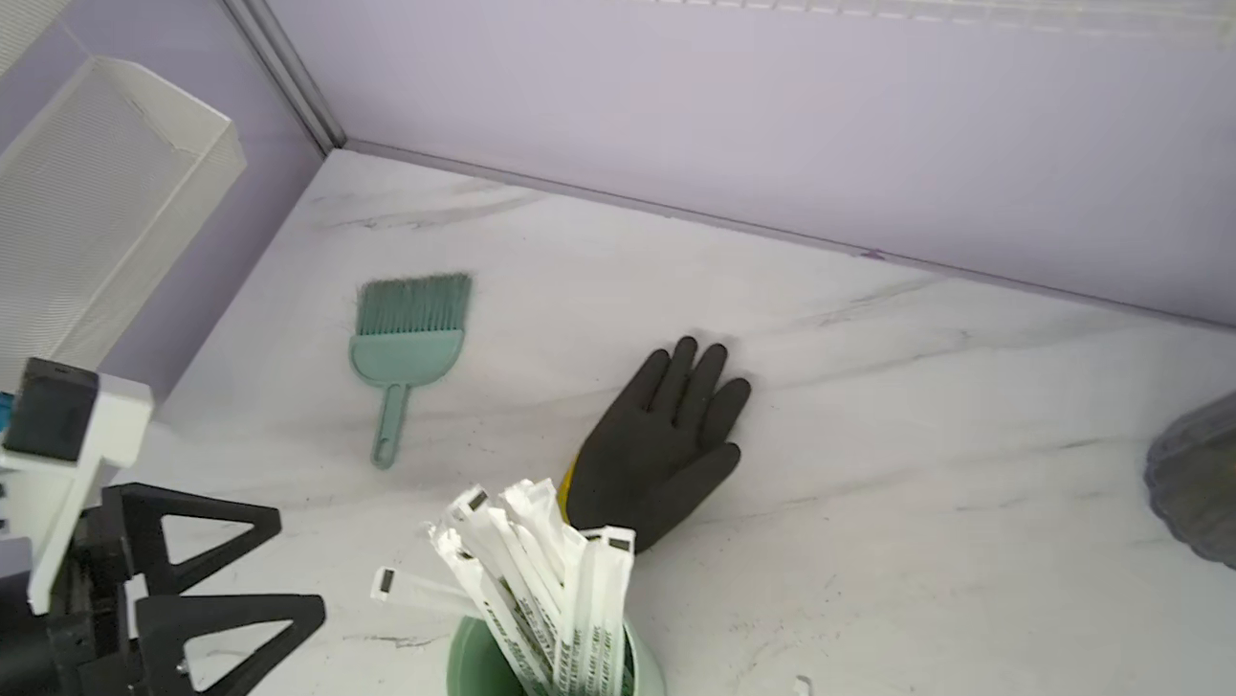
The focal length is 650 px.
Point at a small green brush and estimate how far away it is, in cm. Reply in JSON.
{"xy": [412, 312], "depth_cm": 64.4}
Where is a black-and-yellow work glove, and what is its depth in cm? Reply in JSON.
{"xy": [661, 456], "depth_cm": 51.0}
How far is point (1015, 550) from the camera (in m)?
0.443
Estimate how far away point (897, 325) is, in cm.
52.9
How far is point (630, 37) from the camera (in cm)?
51.8
